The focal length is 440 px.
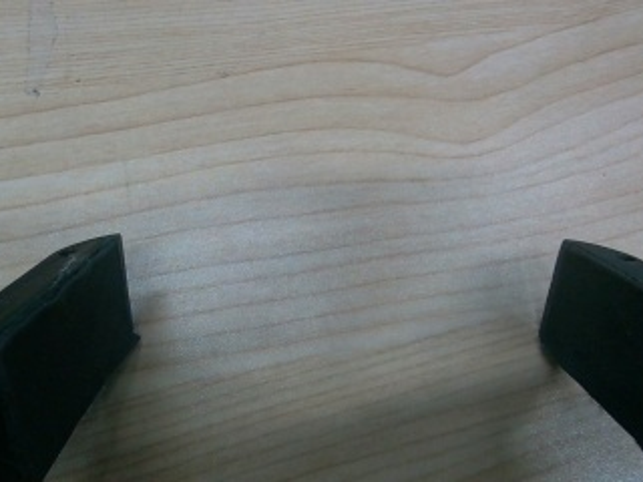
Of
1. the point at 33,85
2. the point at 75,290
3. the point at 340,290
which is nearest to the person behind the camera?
the point at 75,290

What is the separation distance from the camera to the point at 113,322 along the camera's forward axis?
0.255 ft

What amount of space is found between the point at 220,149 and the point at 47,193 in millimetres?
46

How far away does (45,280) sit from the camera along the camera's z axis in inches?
2.57

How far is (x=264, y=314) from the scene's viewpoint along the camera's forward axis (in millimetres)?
98

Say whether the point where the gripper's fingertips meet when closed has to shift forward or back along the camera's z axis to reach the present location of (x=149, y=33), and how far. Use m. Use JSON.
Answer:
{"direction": "forward", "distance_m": 0.020}

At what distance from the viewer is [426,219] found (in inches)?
4.36

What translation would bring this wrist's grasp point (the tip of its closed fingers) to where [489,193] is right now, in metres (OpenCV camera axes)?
(0.040, -0.020, 0.001)

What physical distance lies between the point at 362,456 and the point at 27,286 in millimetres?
69

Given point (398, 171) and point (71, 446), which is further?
point (398, 171)

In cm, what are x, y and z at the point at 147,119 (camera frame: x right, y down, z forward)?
(-4.9, -3.4, 11.9)

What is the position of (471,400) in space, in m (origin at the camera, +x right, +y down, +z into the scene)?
(0.031, 0.034, 0.093)

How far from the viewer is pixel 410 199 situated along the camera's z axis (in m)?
0.113

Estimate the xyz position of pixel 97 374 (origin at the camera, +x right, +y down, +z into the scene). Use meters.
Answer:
(-0.039, 0.023, 0.073)

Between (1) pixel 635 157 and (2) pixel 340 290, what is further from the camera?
(1) pixel 635 157

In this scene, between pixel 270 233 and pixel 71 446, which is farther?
pixel 270 233

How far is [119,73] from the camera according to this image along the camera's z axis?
0.126 metres

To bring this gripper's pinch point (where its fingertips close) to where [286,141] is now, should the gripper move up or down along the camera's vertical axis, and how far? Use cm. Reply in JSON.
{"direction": "up", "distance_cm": 3.5}

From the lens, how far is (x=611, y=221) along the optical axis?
0.114 meters

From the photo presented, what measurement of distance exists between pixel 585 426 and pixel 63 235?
12.5 centimetres

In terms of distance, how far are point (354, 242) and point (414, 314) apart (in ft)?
0.072

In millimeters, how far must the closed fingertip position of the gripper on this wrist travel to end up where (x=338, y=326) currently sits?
20

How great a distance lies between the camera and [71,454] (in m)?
0.084

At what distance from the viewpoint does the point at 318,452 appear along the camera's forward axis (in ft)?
0.286

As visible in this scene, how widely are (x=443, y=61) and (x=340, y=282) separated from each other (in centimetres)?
7.9

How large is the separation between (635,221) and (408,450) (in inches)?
3.21

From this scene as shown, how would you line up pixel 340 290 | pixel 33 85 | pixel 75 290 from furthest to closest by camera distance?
1. pixel 33 85
2. pixel 340 290
3. pixel 75 290
